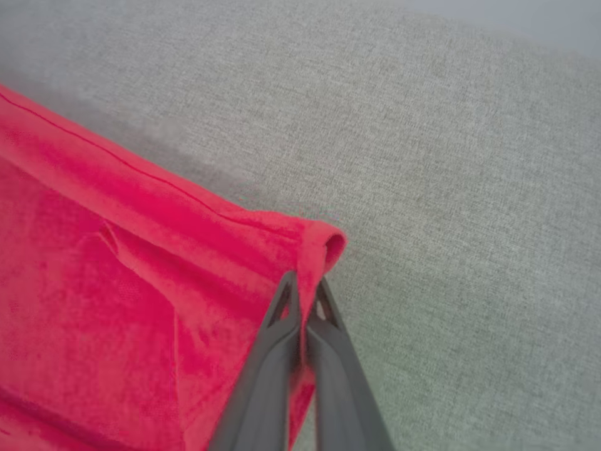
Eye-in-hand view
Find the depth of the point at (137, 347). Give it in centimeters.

14.6

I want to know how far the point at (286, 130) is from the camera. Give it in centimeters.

17.7

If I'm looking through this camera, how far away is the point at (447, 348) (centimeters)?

14.3

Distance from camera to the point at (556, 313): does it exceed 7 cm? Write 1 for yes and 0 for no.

1

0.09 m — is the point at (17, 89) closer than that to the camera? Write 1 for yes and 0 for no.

0

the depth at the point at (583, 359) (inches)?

5.5

